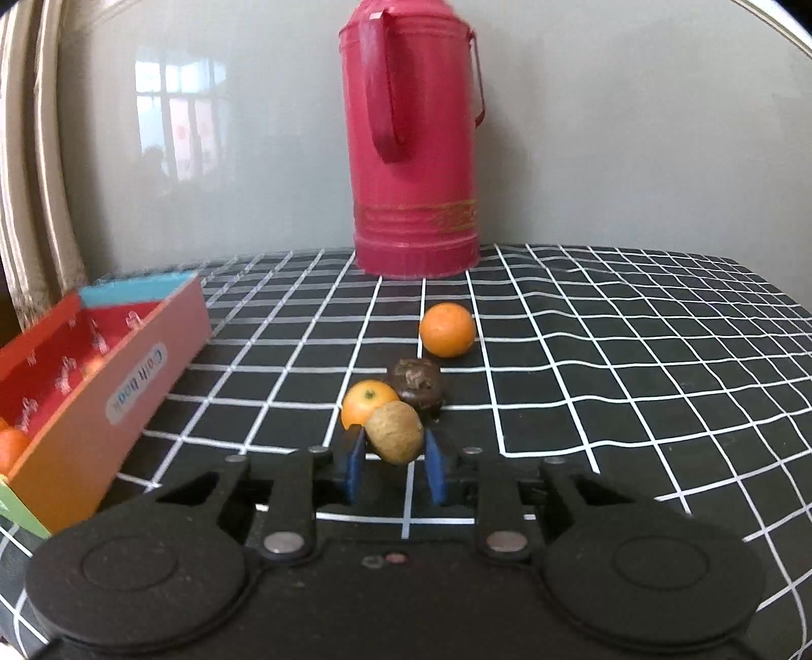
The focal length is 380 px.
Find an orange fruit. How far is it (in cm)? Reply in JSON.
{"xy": [446, 326], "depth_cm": 23.9}
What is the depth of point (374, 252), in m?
0.388
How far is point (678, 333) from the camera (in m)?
0.259
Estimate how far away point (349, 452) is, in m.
0.112
